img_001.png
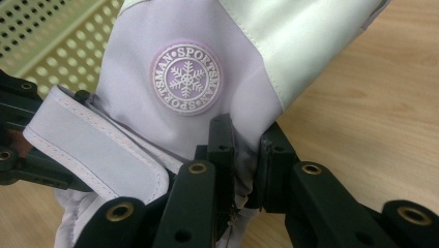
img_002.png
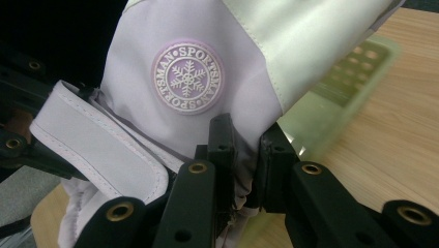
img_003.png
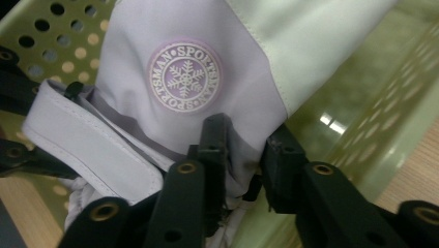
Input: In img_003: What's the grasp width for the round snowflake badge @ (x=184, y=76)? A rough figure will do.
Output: 27 mm
